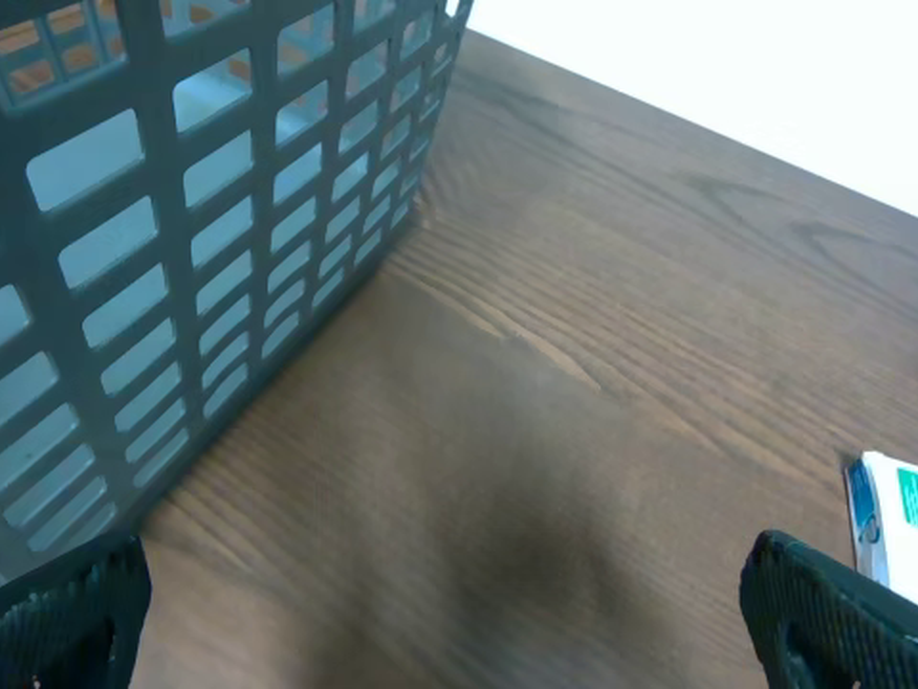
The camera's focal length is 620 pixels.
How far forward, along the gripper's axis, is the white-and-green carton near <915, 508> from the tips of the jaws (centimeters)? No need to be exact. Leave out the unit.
17

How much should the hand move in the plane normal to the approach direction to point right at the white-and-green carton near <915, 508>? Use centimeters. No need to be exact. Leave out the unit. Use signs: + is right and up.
(+23, -13)

